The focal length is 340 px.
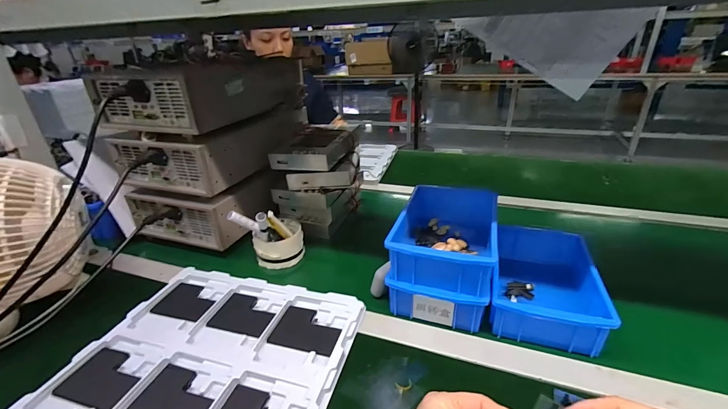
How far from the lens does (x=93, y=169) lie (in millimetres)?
634

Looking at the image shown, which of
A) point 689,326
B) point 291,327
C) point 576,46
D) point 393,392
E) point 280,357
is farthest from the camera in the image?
point 576,46

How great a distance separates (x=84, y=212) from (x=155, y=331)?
9.15 inches

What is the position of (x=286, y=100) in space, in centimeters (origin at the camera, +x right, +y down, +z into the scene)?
(-16.6, -22.3, 71.9)

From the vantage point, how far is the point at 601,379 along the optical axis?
379 millimetres

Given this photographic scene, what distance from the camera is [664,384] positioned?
1.180 feet

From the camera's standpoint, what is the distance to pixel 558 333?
40.5 centimetres

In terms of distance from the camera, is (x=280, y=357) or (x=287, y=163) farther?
(x=287, y=163)

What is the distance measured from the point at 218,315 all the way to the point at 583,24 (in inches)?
30.69

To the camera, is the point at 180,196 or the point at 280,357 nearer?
the point at 280,357

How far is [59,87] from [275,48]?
896 millimetres

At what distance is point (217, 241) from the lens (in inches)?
23.25

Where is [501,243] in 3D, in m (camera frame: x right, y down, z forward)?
(0.240, 0.068, 0.583)

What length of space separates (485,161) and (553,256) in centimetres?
45.8

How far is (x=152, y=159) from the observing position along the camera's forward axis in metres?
0.571

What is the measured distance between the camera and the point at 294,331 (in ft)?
1.480

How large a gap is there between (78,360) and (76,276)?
162 millimetres

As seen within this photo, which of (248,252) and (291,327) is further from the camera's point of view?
(248,252)

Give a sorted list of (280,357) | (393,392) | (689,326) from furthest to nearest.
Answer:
(689,326) → (280,357) → (393,392)

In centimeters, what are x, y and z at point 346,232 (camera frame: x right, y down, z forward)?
(-3.5, 5.8, 69.2)

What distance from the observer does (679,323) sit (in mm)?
532

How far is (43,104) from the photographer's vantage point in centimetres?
117.9

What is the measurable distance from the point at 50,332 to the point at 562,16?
960 mm
